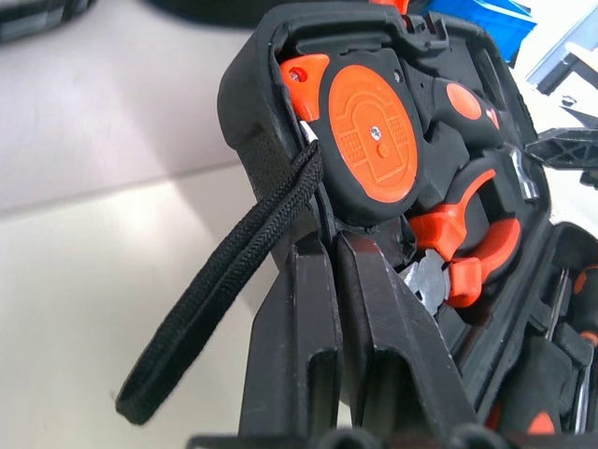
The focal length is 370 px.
Input: Say how much deeper the point at (575, 245) sits than the point at (257, 101). Use a full sentence.
Output: The point at (575, 245) sits deeper in the scene than the point at (257, 101), by 12.6 cm.
Input: Which is farther away in this picture, the orange tape measure at pixel (374, 139) or the point at (170, 316)? Use a full sentence.
Output: Given the orange tape measure at pixel (374, 139) and the point at (170, 316), the farther one from the lens is the orange tape measure at pixel (374, 139).
Input: How far does the point at (505, 168) lie from the point of view of this shot? Use a full sentence.
Output: The point at (505, 168) has a depth from the camera of 20.2 cm.
Input: closer one? the point at (320, 256) / the point at (525, 196)
Use a full sentence.
Output: Between the point at (320, 256) and the point at (525, 196), the one more in the foreground is the point at (320, 256).
Input: Estimate how far the point at (257, 101) lies from the orange tape measure at pixel (374, 139) in the physical scene. Use a full sentence.
Output: From the orange tape measure at pixel (374, 139) to the point at (257, 101) it is 4.0 cm.
Input: If I'm looking through this camera, how far away is the point at (374, 168)? Use a full sentence.
Output: The point at (374, 168) sits 11.4 cm from the camera.
